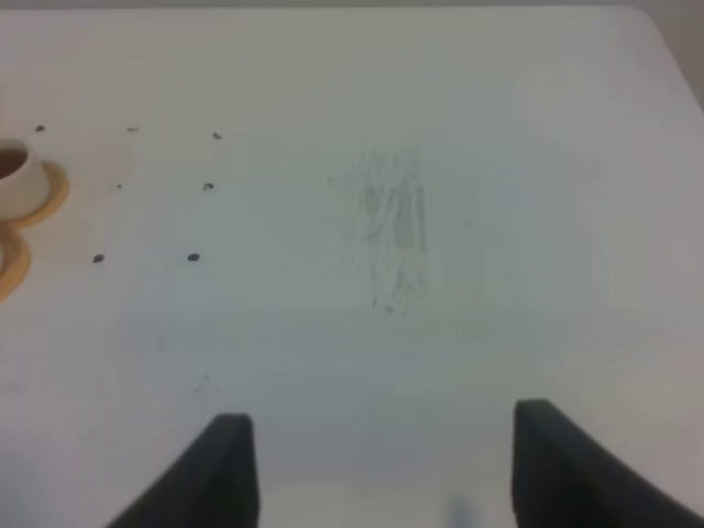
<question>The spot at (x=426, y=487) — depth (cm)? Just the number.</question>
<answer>35.2</answer>
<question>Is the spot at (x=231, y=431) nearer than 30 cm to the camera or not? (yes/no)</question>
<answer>Yes</answer>
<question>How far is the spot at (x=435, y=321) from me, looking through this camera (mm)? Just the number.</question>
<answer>423</answer>
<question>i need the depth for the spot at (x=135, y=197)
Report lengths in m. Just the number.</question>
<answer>0.507</answer>
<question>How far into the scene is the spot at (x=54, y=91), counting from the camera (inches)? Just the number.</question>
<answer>23.7</answer>
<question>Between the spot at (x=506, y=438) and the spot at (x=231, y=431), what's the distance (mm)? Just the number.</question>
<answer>291</answer>
